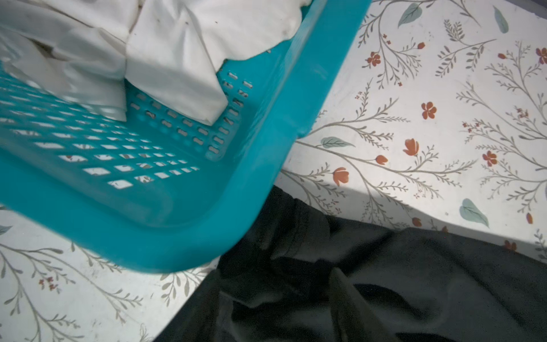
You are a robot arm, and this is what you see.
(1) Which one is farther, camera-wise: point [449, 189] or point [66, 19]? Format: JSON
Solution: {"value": "point [449, 189]"}
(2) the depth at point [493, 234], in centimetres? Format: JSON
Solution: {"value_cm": 17.9}
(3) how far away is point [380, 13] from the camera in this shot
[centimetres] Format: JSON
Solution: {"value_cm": 19.2}
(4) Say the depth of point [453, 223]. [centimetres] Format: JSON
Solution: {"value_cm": 17.8}
